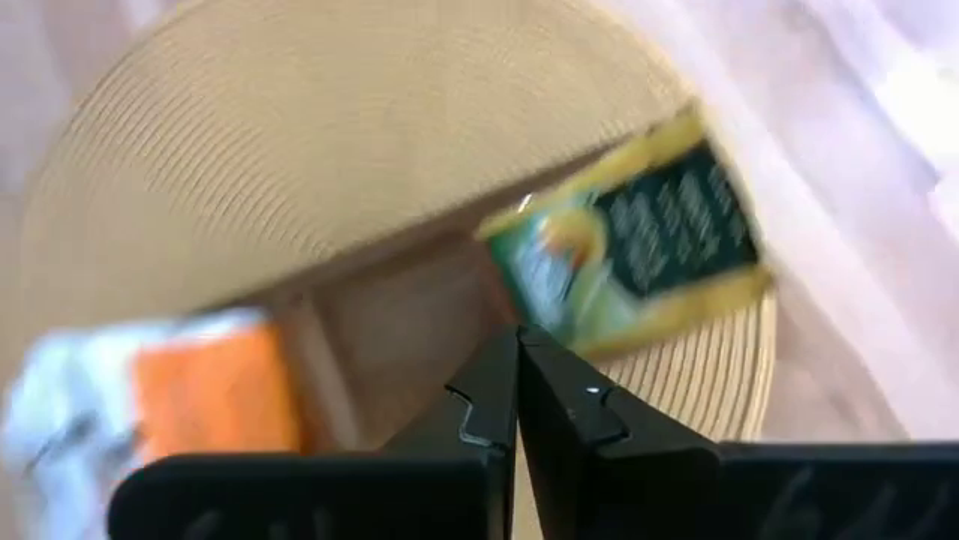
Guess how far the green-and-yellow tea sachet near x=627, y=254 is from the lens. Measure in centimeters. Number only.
18.9

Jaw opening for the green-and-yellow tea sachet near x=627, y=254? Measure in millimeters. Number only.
97

